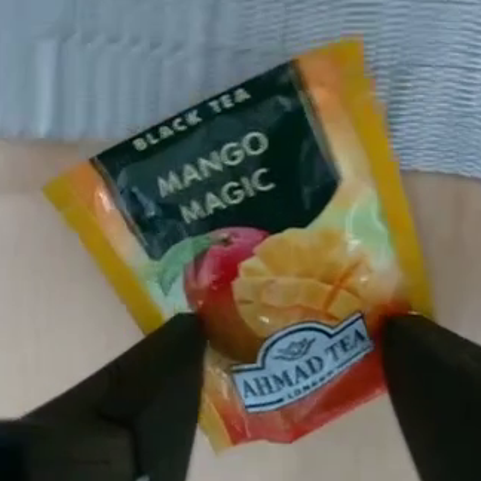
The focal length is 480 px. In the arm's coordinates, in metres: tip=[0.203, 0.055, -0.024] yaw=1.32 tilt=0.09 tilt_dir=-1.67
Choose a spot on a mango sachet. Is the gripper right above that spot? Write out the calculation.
Mango sachet: at (259, 239)
Where the gripper would land: (297, 323)
Gap right in the picture: about -0.007 m
Gap up in the picture: about 0.025 m
Picture right, in the arm's axes = (cos(yaw), sin(yaw)) = (cos(1.32), sin(1.32)) = (0.248, 0.969)
Picture up, in the arm's axes = (-sin(yaw), cos(yaw)) = (-0.969, 0.248)
Move = gap right * picture right + gap up * picture up = -0.007 * (0.248, 0.969) + 0.025 * (-0.969, 0.248) = (-0.026, -0.001) m
New position = tip + move = (0.203, 0.055) + (-0.026, -0.001) = (0.177, 0.054) m
Distance to move = sqrt((-0.026)^2 + (-0.001)^2) = 0.026 m
Lined up (within 0.02 m)? 0.026 >= 0.02, so no
